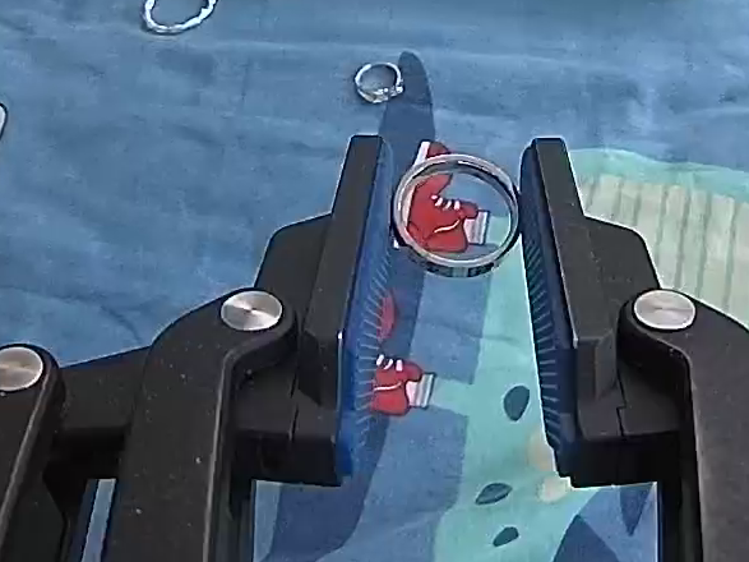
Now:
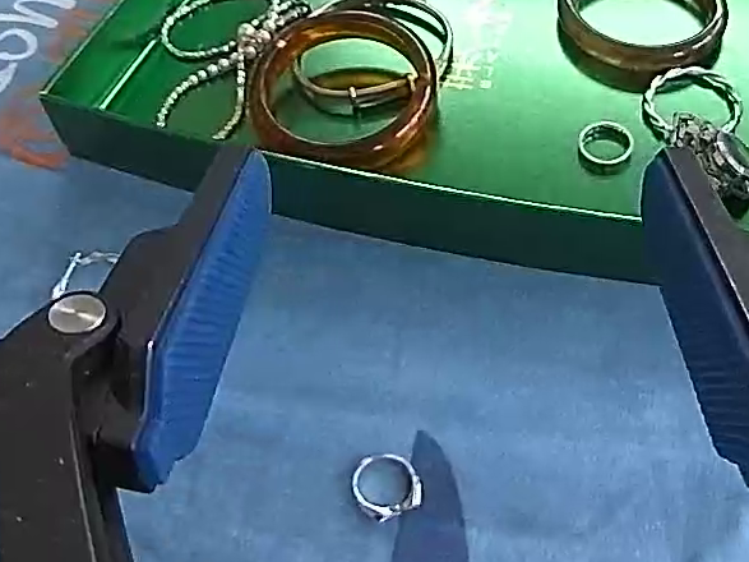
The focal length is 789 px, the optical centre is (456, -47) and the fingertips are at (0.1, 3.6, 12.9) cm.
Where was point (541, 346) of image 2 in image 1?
[487, 4]
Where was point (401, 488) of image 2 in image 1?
[390, 81]
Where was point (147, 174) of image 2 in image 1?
out of view
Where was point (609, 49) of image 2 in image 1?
out of view
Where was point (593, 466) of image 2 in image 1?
[521, 70]
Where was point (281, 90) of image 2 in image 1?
out of view
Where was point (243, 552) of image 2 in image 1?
[274, 131]
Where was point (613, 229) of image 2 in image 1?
out of view
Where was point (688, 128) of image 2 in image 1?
out of view
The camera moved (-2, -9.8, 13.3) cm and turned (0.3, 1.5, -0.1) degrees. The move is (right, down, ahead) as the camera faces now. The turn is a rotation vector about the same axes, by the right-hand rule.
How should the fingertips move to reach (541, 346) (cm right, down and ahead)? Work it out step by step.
In image 1: (487, 4)
Lens distortion: too large to triangulate
Depth ≈ 22.4 cm
Right of the camera ≈ 2.7 cm
Down from the camera ≈ 12.3 cm
From the fingertips = (right, down, depth) − fingertips = (2.7, 12.3, 22.4) − (0.1, 3.6, 12.9) = (2.6, 8.7, 9.5) cm
Between the fingers? no
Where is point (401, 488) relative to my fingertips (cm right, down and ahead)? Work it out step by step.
In image 1: (390, 81)
Lens distortion: too large to triangulate
Depth ≈ 18.8 cm
Right of the camera ≈ -1.6 cm
Down from the camera ≈ 15.3 cm
From the fingertips = (right, down, depth) − fingertips = (-1.6, 15.3, 18.8) − (0.1, 3.6, 12.9) = (-1.7, 11.7, 5.9) cm
Between the fingers? no
